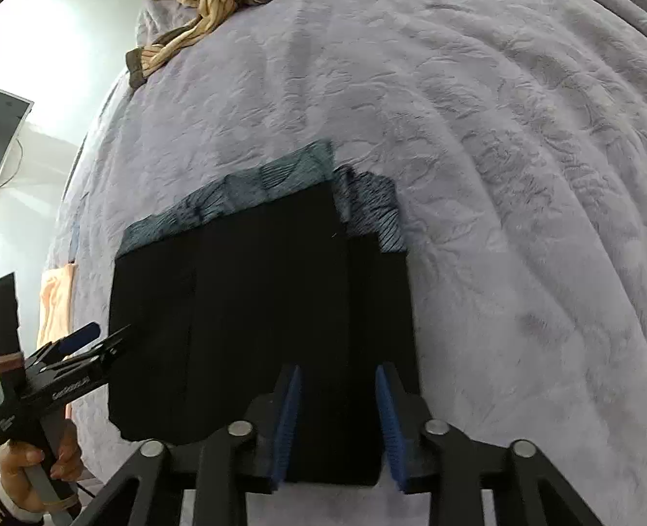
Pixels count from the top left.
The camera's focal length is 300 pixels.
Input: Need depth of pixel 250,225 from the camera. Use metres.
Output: ~0.188 metres
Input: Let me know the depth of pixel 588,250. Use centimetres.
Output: ~13.5 centimetres
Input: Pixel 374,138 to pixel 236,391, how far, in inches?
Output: ~8.2 inches
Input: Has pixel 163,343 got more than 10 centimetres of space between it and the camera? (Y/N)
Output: Y
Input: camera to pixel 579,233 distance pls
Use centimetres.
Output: ~14.0 centimetres
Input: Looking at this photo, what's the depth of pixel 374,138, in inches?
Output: ~8.7 inches
